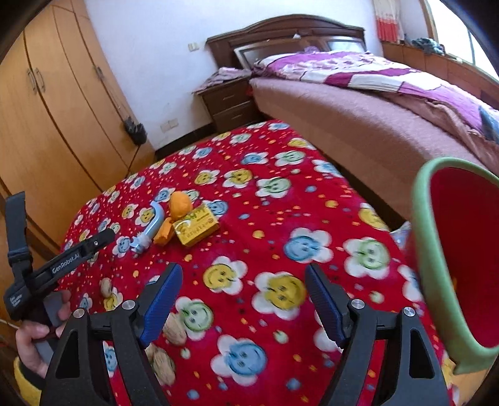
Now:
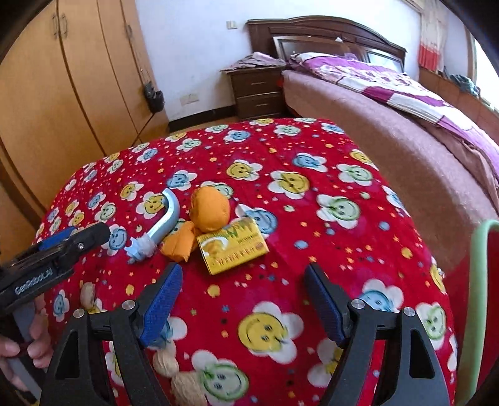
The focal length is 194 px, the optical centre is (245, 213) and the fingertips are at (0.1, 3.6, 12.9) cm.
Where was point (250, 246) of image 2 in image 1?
[205, 222]
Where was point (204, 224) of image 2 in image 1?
[175, 214]
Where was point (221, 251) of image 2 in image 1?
[187, 229]
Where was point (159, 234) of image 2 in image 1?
[152, 231]
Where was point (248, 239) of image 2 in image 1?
[203, 217]
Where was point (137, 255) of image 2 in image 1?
[138, 247]
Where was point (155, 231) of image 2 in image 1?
[149, 230]
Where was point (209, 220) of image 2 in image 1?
[175, 210]
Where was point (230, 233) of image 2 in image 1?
[192, 216]
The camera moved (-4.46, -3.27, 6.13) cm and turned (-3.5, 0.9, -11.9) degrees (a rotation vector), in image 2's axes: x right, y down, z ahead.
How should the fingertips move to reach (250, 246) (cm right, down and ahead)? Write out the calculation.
In image 1: (205, 222)
Lens distortion: small
Corrected for the turn = (205, 222) rotated by (3.5, -0.9, 11.9) degrees = (202, 201)
Parallax in x = 202 - 250 = -48 px
Pixels from centre = 202 - 245 = -43 px
Depth = (focal length * move right - pixels from centre * move ahead) / parallax = (194 * (-4.46) - (-43) * 6.13) / (-48) = (-865.24 - (-263.59)) / (-48) = -601.65 / (-48) = 12.5 cm
Right of the camera = (x - centre x) * depth / focal length = (250 - 245) * 12.5 / 194 = 0.3 cm
Down from the camera = (y - centre y) * depth / focal length = (246 - 213) * 12.5 / 194 = 2.1 cm
From the fingertips = (right, down, depth) - fingertips = (0.3, 2.1, 12.5) - (0.1, 3.6, 12.9) = (0.2, -1.5, -0.4) cm
Between the fingers? maybe
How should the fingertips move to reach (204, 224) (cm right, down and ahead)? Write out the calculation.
In image 1: (175, 214)
Lens distortion: small
Corrected for the turn = (175, 214) rotated by (3.5, -0.9, 11.9) degrees = (174, 187)
Parallax in y = 187 - 224 = -37 px
Pixels from centre = 187 - 213 = -26 px
Depth = (focal length * move down - pixels from centre * move ahead) / parallax = (194 * (-3.27) - (-26) * 6.13) / (-37) = (-634.38 - (-159.38)) / (-37) = -475 / (-37) = 12.8 cm
Right of the camera = (x - centre x) * depth / focal length = (204 - 245) * 12.8 / 194 = -2.7 cm
Down from the camera = (y - centre y) * depth / focal length = (224 - 213) * 12.8 / 194 = 0.7 cm
From the fingertips = (right, down, depth) - fingertips = (-2.7, 0.7, 12.8) - (0.1, 3.6, 12.9) = (-2.8, -2.9, -0.1) cm
Between the fingers? no
